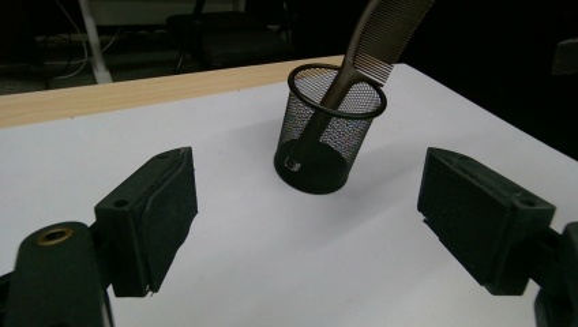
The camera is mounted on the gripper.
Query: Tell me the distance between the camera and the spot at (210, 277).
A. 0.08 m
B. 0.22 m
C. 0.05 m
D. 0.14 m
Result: B
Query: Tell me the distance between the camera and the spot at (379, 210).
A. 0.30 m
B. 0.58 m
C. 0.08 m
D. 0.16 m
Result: A
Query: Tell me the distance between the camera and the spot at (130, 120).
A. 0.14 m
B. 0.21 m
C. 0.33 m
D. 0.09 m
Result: C
